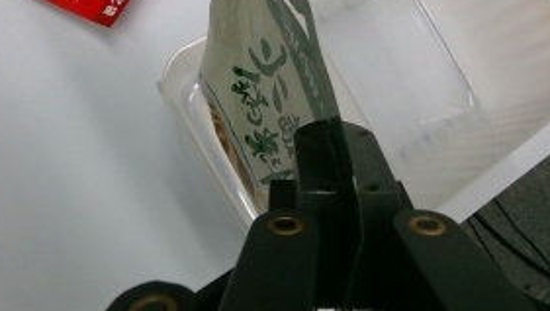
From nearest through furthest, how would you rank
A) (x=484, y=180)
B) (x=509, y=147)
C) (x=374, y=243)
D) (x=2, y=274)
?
(x=374, y=243) → (x=2, y=274) → (x=509, y=147) → (x=484, y=180)

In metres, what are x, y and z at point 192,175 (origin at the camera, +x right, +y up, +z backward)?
(-0.053, -0.012, -0.280)

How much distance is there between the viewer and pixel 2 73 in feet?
0.84

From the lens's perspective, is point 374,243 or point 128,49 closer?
point 374,243

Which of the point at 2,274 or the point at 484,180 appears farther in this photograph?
the point at 484,180

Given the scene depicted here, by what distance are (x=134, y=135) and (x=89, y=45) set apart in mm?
64

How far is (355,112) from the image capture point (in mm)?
312

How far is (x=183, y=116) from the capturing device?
0.28m

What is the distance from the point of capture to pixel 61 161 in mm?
261

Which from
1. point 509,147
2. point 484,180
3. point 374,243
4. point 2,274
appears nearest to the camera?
point 374,243

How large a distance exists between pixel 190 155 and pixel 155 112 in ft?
0.12

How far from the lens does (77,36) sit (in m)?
0.27

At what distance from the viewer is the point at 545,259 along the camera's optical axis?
1.12 metres

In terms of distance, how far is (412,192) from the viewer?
313 mm

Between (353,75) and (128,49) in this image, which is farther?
(353,75)

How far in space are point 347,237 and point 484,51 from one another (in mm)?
301

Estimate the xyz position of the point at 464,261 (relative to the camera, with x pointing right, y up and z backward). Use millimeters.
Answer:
(27, -15, -61)

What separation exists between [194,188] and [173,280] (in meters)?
0.06

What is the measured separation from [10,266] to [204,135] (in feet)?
0.44

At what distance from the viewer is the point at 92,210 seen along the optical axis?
264 mm

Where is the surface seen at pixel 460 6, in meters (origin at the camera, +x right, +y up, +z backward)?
(0.145, 0.116, -0.319)

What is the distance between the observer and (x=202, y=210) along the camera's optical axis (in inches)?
11.03

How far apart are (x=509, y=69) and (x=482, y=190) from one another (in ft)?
0.32
